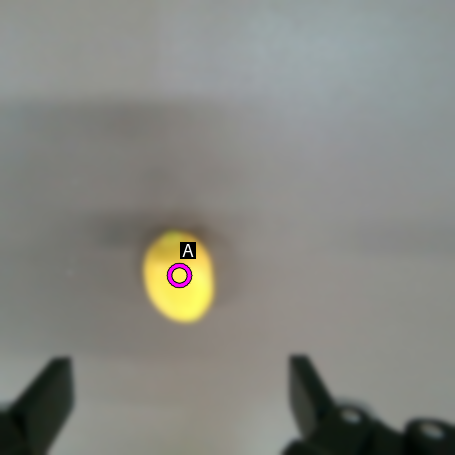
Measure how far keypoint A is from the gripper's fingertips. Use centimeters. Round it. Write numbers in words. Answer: Sixteen centimetres.
